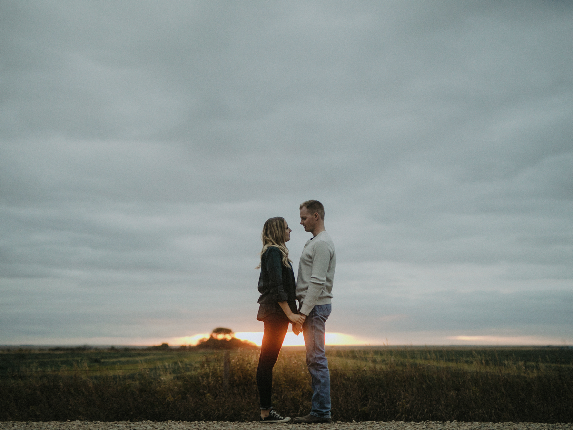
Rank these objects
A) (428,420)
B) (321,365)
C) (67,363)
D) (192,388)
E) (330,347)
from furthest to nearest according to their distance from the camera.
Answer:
(67,363), (330,347), (192,388), (428,420), (321,365)

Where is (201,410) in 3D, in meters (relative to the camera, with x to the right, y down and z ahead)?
(-1.38, 3.20, 6.41)

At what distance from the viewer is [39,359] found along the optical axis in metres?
57.4

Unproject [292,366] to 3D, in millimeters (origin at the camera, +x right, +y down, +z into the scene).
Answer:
(132, 3434, 8832)

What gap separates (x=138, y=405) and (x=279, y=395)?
97.2 inches

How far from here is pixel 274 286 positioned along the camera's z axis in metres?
4.63

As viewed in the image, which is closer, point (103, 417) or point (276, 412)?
point (276, 412)

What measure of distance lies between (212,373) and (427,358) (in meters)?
7.24

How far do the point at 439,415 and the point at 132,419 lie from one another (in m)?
4.97

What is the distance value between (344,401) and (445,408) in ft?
5.50

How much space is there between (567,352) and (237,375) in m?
81.8

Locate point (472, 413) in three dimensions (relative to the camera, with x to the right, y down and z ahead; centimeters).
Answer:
(303, 324, 638)

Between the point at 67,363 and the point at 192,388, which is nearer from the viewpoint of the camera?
the point at 192,388

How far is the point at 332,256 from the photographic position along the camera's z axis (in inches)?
198

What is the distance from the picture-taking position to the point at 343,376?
886 centimetres

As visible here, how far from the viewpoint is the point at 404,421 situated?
19.8 feet

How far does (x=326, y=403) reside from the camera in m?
4.72

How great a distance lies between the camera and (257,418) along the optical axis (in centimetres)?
601

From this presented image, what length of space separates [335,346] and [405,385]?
10508 mm

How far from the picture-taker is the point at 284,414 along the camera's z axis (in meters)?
6.36

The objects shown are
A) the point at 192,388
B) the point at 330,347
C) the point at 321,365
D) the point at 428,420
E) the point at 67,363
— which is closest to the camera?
the point at 321,365

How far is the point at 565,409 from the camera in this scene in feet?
21.7

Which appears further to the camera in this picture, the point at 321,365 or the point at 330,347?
the point at 330,347
